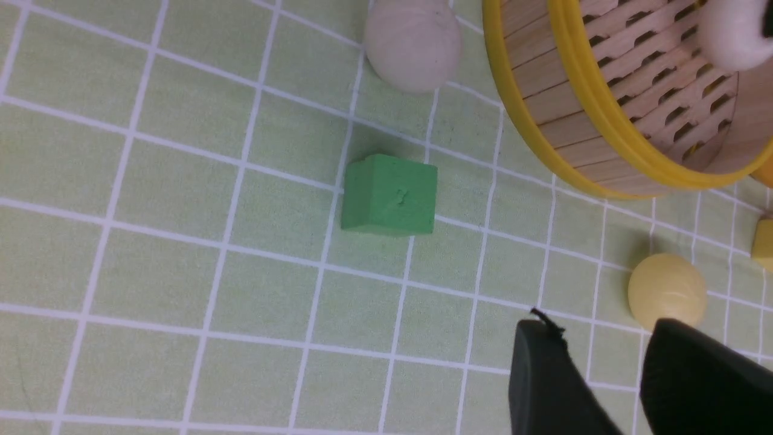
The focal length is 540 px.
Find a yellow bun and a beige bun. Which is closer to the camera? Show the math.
Yellow bun: at (665, 290), depth: about 34.7 cm
Beige bun: at (413, 44), depth: about 27.1 cm
Depths: 27.1 < 34.7
Closer: beige bun
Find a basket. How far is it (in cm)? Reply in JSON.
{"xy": [580, 121], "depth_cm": 29.7}
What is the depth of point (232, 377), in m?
0.25
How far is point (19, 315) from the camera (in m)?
0.21
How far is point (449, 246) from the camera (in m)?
0.32
